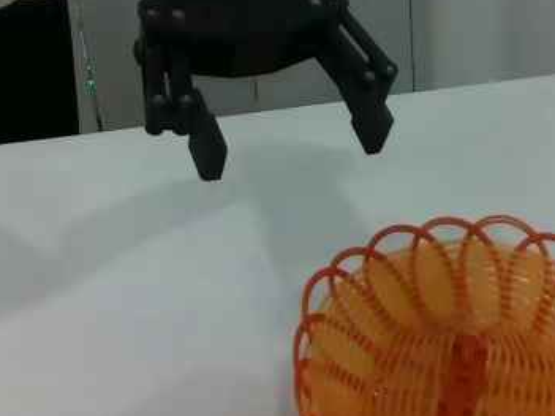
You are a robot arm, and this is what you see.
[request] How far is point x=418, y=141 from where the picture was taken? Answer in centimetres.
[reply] It's roughly 73 cm from the lens.
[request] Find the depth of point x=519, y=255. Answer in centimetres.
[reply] Its depth is about 48 cm.
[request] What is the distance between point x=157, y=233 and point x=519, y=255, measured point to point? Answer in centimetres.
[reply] Around 24 cm, point to point.
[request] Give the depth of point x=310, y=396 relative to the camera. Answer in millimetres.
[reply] About 416 mm.
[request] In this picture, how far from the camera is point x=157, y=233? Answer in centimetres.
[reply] I'd say 62 cm.
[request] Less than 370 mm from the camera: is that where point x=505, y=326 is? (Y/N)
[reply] N
